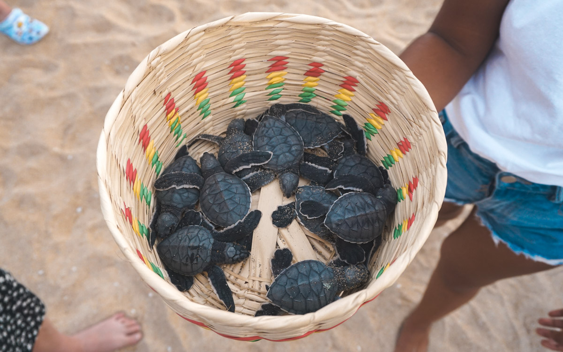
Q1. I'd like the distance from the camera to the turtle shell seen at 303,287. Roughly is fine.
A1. Its depth is about 29cm.

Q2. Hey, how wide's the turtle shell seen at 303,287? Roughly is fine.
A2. 4cm or so.

